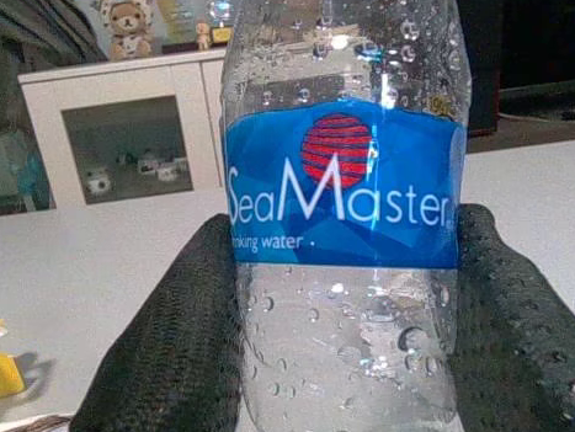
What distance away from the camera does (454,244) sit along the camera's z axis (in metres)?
0.085

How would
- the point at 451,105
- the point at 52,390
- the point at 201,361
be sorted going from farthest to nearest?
the point at 52,390, the point at 451,105, the point at 201,361

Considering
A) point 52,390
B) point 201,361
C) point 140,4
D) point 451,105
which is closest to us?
point 201,361

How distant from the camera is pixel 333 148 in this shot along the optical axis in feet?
0.254

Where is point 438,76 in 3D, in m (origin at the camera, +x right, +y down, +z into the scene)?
(0.026, -0.024, 0.084)

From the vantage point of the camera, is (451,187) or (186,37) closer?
(451,187)

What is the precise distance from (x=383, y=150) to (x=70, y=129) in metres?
1.089

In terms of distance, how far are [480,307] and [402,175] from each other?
0.076ft

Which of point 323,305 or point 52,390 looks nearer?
point 323,305

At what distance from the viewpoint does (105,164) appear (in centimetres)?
111.0

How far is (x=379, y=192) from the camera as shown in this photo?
0.252 ft

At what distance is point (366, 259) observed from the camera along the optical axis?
78 mm

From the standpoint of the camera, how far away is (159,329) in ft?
0.219

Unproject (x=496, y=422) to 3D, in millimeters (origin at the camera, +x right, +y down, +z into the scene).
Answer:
(29, 29, 69)

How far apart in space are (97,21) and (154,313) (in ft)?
4.584

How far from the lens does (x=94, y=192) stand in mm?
1124

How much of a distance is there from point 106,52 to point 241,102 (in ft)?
4.396

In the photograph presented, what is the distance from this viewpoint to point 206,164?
3.593ft

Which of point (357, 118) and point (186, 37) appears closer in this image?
point (357, 118)

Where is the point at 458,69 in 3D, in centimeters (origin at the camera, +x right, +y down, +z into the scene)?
(3.1, -2.7, 8.9)

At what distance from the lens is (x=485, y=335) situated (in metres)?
0.073

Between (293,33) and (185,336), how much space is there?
0.054 m

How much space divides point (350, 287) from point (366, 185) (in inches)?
0.64
